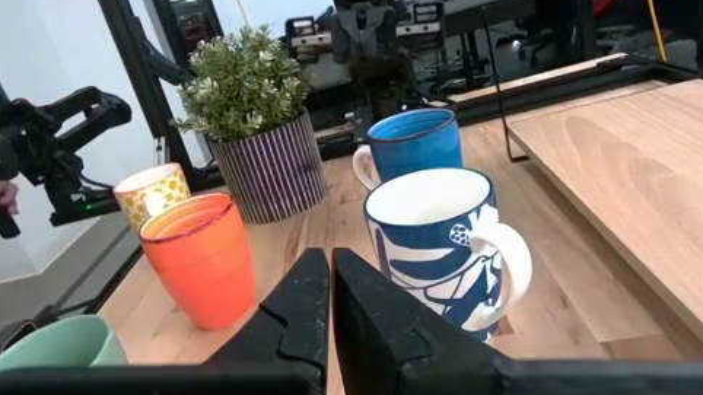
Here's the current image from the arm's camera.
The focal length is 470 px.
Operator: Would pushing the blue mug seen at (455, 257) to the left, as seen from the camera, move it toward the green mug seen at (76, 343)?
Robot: Yes.
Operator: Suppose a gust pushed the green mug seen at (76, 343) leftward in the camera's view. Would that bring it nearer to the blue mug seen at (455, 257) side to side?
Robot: No.
